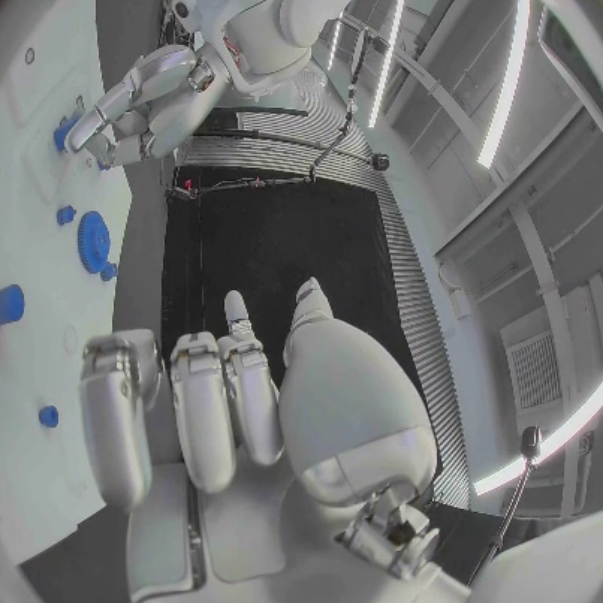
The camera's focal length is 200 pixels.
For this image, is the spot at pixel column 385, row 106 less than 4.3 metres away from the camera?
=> Yes.
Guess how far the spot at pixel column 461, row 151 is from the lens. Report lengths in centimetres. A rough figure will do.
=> ~186 centimetres.
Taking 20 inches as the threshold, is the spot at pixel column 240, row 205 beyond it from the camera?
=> Yes.
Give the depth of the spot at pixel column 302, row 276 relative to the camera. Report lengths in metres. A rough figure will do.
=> ~0.99 metres.
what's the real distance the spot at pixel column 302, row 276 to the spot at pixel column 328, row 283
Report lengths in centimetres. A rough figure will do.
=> ~15 centimetres.
